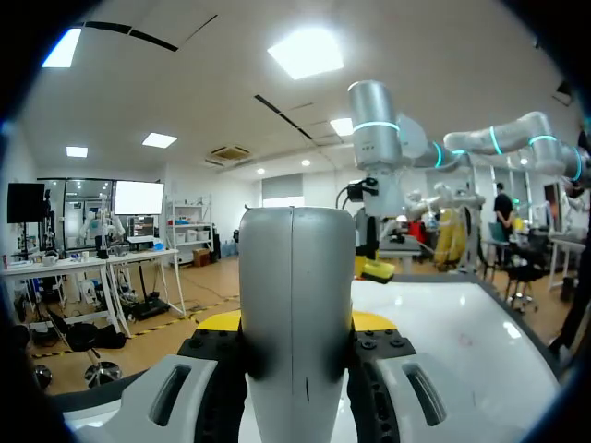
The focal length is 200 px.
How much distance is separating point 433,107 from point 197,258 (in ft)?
17.959

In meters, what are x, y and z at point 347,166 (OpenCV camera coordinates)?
(1.296, -1.692, 5.052)

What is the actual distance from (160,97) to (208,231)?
140.01 inches

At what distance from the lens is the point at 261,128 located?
306.0 cm

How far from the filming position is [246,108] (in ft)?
7.711

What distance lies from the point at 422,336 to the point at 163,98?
10.079 ft

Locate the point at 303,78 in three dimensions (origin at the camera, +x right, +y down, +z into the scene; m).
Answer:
(0.038, -1.758, 1.806)

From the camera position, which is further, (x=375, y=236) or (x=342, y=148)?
(x=342, y=148)

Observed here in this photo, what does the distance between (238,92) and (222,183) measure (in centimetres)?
354.4

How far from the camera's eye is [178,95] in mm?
1691

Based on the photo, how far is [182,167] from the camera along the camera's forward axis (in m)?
4.178

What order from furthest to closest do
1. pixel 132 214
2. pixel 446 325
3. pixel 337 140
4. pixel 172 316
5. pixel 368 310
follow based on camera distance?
pixel 337 140
pixel 172 316
pixel 132 214
pixel 368 310
pixel 446 325

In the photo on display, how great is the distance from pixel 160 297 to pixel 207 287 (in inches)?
32.28

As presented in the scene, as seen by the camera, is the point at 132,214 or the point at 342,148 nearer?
the point at 132,214

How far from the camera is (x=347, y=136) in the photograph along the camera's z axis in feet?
11.347

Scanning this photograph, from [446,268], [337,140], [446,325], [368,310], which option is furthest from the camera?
[337,140]

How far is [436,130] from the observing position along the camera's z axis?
266.4 cm

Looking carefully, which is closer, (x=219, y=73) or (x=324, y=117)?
(x=219, y=73)

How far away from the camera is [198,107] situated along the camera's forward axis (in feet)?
6.835

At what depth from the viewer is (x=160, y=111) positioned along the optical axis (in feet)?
6.146

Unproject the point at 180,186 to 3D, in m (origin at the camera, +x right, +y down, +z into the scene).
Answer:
(-3.004, -1.047, 4.185)

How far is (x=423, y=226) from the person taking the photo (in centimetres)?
357.5
